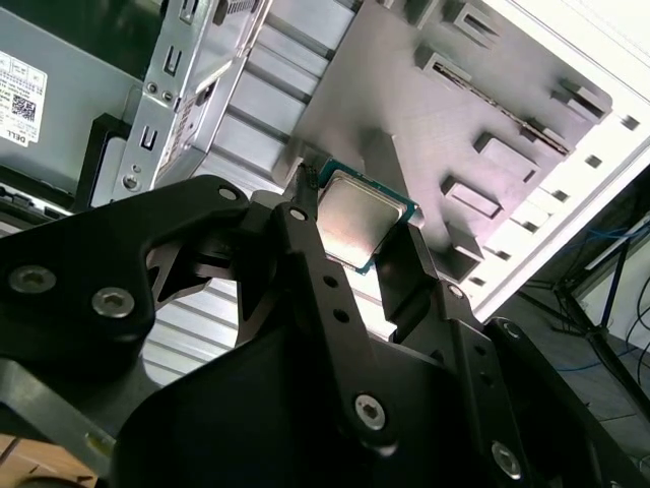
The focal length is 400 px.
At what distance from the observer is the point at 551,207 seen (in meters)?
0.389

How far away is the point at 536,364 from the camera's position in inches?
4.19

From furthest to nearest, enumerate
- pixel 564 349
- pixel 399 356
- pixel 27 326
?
pixel 564 349, pixel 399 356, pixel 27 326

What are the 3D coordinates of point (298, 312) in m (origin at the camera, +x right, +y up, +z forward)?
(-0.006, -0.015, 0.086)

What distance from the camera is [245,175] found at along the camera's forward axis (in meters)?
0.380

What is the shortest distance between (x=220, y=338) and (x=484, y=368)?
1.474 ft

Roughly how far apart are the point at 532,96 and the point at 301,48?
0.631 ft

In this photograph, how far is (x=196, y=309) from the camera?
1.554 ft

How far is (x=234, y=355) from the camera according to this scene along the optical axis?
0.072 metres

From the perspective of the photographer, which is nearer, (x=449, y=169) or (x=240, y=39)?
(x=240, y=39)

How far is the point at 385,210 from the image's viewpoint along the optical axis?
0.484 ft

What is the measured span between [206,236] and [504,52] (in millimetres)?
303

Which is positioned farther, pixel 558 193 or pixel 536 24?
pixel 558 193

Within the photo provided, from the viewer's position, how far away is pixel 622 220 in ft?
4.270

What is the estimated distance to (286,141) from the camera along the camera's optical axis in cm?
36.2

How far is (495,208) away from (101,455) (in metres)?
0.373

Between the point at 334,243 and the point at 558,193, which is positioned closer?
the point at 334,243

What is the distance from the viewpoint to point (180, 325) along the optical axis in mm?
488

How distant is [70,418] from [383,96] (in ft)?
1.048

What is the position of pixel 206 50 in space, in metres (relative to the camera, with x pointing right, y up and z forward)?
(-0.052, 0.084, 0.177)

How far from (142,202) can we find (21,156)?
0.163 metres

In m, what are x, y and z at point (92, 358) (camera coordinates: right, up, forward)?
(-0.036, -0.019, 0.063)

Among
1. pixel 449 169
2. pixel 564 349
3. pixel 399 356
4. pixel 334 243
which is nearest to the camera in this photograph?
pixel 399 356
